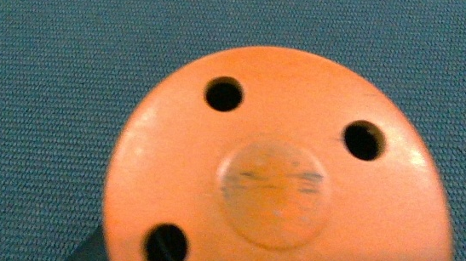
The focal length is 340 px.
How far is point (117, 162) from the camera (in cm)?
6.8
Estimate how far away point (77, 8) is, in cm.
15.2
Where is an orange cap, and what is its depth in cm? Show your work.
Location: (270, 177)
Edge pixels: (107, 172), (436, 172)
Span in pixels = 436 − 107 = 329 px
True span ≈ 6.3 cm
Distance = focal length × true span / span in pixels = 340 × 6.3 / 329 = 6.5 cm
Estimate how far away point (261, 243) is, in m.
0.06
